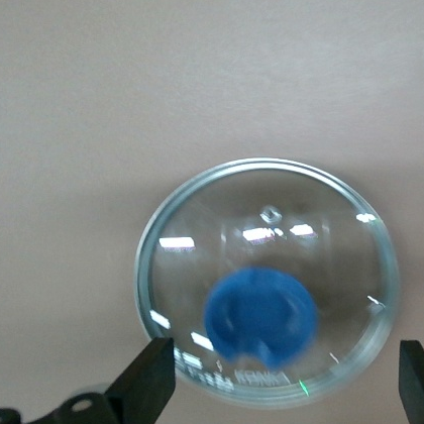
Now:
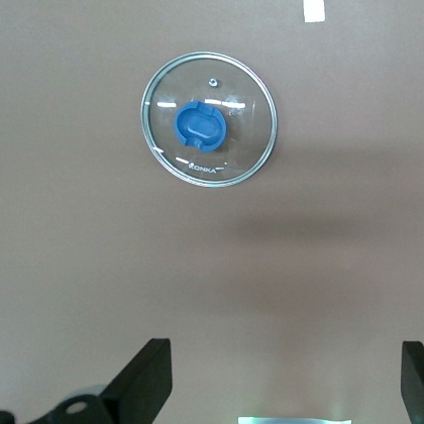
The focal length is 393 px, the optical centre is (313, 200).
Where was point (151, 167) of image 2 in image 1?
hidden
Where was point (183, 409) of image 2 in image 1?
out of view
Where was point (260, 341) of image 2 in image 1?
out of view
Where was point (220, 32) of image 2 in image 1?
[273, 119]
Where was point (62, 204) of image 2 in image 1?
out of view
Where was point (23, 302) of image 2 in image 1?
out of view
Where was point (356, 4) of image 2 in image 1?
out of view
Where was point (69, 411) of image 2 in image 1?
on the gripper
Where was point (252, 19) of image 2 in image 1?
[332, 87]
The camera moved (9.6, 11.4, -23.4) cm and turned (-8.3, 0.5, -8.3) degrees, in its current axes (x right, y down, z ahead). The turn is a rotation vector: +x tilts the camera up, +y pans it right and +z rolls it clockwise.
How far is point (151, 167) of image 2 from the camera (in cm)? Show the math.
Match in image 1: hidden, so can't triangulate
Depth ≈ 52.8 cm
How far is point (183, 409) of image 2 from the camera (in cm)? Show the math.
Match in image 1: out of view, so can't triangulate
Depth ≈ 66.7 cm
